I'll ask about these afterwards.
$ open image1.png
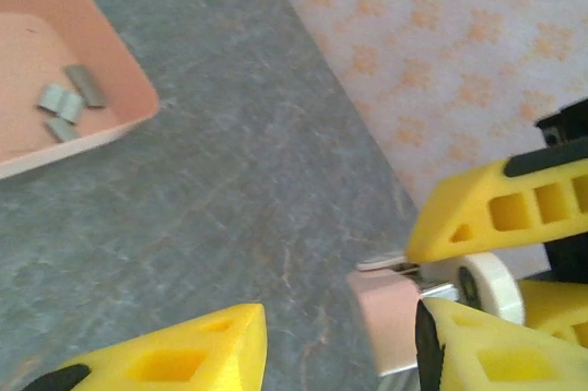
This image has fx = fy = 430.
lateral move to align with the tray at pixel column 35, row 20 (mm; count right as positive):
-233
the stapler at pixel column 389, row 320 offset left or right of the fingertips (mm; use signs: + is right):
+12
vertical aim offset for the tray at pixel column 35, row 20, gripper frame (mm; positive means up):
+29
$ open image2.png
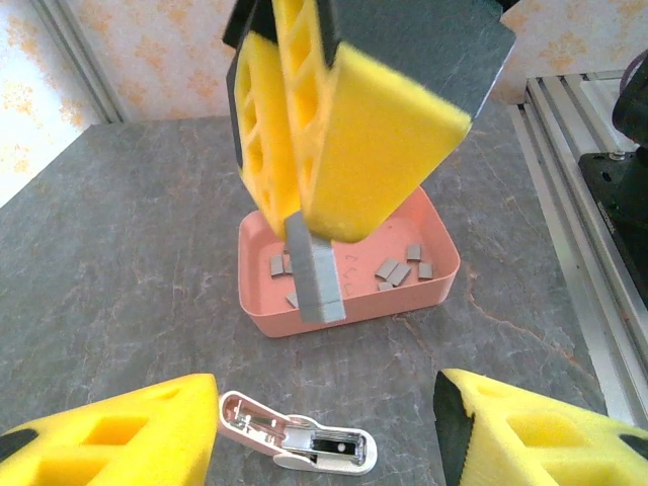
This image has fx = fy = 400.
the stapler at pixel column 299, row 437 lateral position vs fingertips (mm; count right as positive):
-16
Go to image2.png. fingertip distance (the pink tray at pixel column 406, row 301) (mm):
240
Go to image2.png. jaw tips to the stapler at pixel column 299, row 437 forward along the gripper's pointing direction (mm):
110
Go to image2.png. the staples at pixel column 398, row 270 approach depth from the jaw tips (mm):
250
